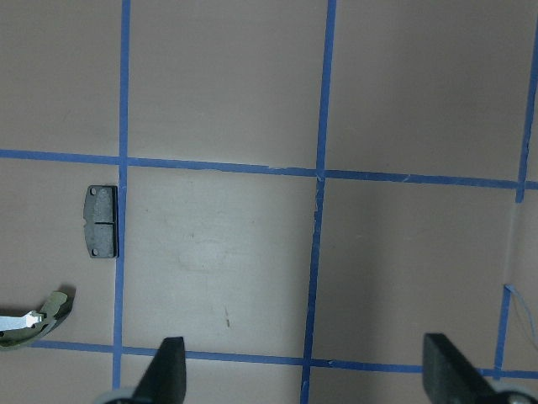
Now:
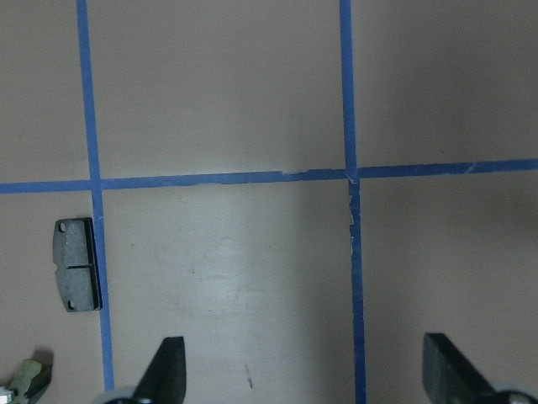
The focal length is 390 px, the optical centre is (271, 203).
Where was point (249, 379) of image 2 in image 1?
[227, 320]
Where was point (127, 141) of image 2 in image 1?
[151, 130]
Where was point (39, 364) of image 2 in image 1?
[66, 296]
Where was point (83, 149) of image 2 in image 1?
[116, 132]
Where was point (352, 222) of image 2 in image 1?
[316, 209]
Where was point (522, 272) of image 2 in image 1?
[435, 258]
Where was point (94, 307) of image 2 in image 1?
[113, 255]
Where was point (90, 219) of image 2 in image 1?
[116, 187]
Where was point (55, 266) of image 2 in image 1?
[85, 221]
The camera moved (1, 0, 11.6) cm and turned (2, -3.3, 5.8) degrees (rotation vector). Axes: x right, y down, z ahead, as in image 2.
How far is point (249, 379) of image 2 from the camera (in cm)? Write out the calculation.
Match in image 1: (227, 320)
Lens distortion: small
Without the rotation = (227, 320) rotated by (-2, 3.3, -5.8) degrees = (262, 337)
Shift in y = 337 − 379 = -42 px
Pixels from centre = 337 − 203 = 134 px
Depth = (focal length × move down − pixels from centre × move ahead) ÷ shift = (390 × 0 − 134 × 11.6) ÷ (-42) = (0 − 1554.4) ÷ (-42) = -1554.4 ÷ (-42) = 37.0 cm
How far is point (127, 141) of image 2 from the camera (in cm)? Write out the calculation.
Match in image 1: (151, 130)
Lens distortion: small
Without the rotation = (151, 130) rotated by (-2, 3.3, -5.8) degrees = (170, 156)
Shift in x = 170 − 127 = 43 px
Pixels from centre = 170 − 271 = -101 px
Depth = (focal length × move right − pixels from centre × move ahead) ÷ shift = (390 × 1 − (-101) × 11.6) ÷ 43 = (390 − (-1171.6)) ÷ 43 = 1561.6 ÷ 43 = 36.3 cm
